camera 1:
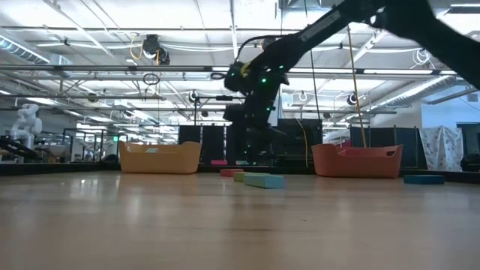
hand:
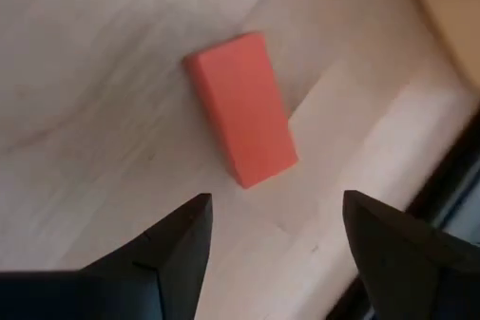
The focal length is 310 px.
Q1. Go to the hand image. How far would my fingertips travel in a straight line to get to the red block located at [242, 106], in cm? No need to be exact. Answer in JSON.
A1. {"answer_cm": 4}

